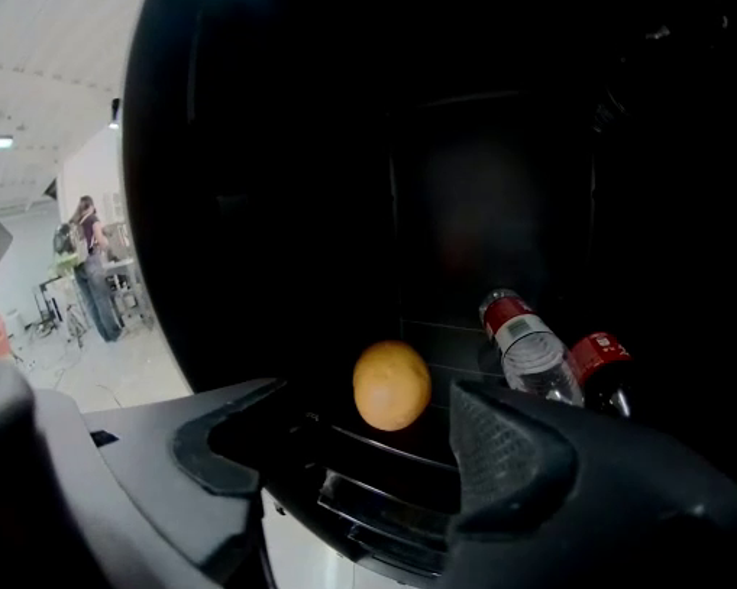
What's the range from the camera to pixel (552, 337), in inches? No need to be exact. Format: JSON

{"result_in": 7}

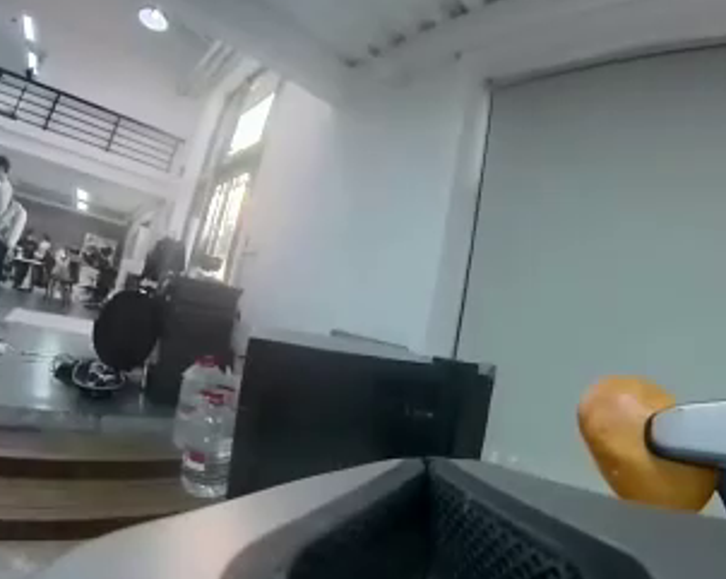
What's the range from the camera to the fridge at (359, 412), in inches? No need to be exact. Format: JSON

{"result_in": 26}

